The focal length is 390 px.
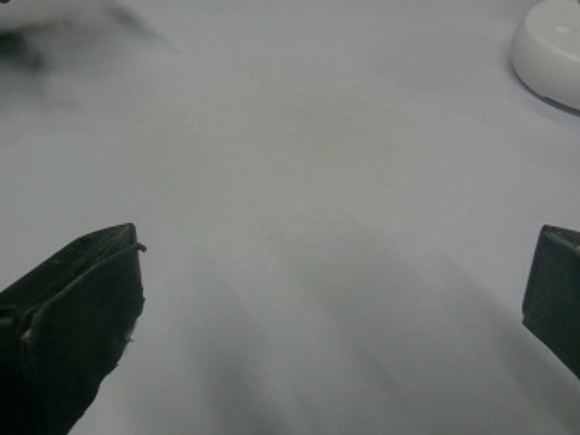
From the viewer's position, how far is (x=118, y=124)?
245mm

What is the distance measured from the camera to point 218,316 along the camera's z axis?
0.153m

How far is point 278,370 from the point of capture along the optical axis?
137 mm

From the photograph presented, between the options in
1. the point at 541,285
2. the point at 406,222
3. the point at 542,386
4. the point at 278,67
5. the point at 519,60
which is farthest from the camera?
the point at 278,67

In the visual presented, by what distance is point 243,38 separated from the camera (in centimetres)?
31.3

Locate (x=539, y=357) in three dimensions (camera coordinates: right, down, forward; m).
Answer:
(0.085, 0.048, 0.133)

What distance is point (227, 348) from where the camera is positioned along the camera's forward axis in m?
0.143

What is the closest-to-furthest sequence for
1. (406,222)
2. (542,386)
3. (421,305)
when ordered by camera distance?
(542,386)
(421,305)
(406,222)

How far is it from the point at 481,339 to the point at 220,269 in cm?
10.4

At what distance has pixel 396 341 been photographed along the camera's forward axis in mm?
141

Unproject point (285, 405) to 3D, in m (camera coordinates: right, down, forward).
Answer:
(-0.001, 0.062, 0.129)

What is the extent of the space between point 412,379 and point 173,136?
181 mm

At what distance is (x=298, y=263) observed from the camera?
0.546 ft

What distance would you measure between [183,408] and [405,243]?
10.7 cm

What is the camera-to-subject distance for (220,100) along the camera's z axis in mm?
255

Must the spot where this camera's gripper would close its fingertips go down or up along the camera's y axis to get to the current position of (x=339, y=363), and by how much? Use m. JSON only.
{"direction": "down", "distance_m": 0.042}

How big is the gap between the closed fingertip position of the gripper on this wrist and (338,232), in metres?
0.065

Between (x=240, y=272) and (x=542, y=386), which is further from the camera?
(x=240, y=272)

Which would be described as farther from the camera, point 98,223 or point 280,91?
point 280,91

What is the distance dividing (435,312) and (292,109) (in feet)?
0.490

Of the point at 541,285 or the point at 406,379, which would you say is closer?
the point at 541,285

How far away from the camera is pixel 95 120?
0.820ft

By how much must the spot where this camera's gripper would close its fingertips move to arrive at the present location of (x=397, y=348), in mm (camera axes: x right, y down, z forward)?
(29, 38, 27)

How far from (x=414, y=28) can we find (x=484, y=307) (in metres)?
0.242

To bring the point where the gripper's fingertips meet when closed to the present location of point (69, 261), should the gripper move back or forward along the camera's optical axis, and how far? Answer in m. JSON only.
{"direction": "back", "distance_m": 0.041}

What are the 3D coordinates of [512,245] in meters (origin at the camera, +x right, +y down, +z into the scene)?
(0.094, 0.012, 0.165)

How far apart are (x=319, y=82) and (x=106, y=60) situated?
17.0 cm
